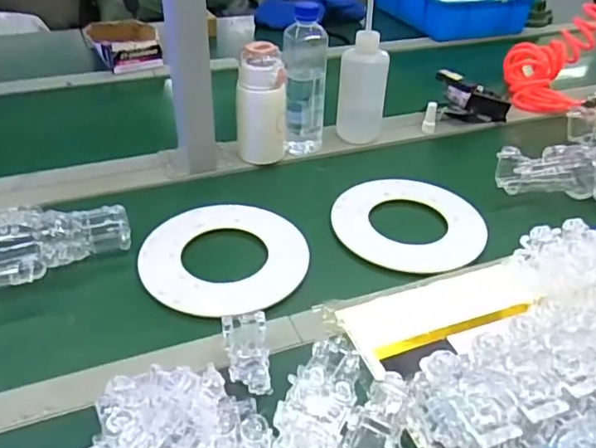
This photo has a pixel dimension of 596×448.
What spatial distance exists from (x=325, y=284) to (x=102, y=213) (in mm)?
271

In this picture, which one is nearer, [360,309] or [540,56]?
[360,309]

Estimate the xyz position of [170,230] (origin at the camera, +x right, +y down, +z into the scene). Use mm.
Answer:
(-157, 8, 689)

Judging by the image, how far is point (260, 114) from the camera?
0.784m

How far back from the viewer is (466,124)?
965 millimetres

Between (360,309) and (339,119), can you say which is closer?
(360,309)

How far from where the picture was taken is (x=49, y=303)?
590 mm

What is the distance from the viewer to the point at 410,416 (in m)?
0.483

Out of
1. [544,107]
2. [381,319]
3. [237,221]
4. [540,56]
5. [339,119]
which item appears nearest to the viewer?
[381,319]

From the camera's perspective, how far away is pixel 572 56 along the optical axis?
1120 mm

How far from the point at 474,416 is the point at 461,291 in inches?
8.23

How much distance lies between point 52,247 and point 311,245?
0.963 ft

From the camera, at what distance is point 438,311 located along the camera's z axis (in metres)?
0.586

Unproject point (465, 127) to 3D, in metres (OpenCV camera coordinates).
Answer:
(0.287, -0.166, 0.959)

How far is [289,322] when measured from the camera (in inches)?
22.64

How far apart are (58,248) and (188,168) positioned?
9.41 inches

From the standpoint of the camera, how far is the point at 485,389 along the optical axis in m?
0.411

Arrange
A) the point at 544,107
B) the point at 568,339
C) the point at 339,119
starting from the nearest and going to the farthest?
the point at 568,339 → the point at 339,119 → the point at 544,107

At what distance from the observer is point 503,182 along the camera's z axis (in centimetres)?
76.0

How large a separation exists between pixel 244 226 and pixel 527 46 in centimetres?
73.6

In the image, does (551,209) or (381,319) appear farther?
(551,209)

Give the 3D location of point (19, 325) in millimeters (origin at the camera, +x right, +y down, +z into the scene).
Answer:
(-283, 103, 567)

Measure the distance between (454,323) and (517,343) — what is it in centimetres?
9.0
